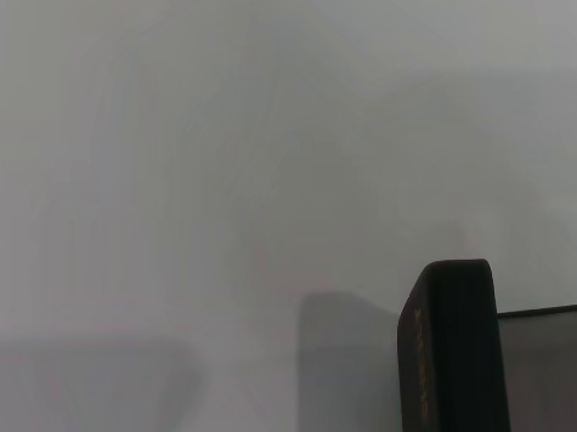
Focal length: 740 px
point-to-point distance the spot at (114, 128)–the spot at (316, 159) (centimetres): 8.1
the spot at (316, 159) depth (centimetres): 29.3
the spot at (145, 153) depth estimate (centimetres): 29.1
the spot at (265, 202) depth from viewpoint (centimetres): 28.5
